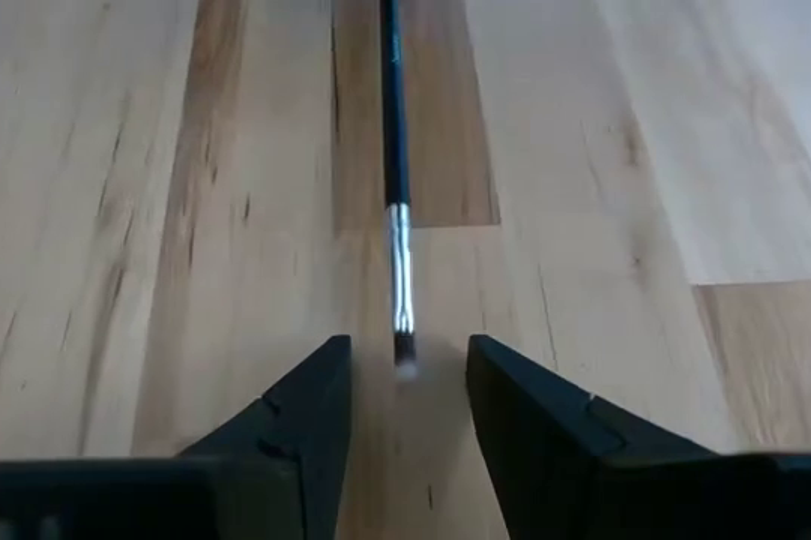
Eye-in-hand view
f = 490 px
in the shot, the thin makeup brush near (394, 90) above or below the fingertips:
above
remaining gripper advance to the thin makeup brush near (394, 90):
5.7 centimetres
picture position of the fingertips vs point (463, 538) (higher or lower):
higher
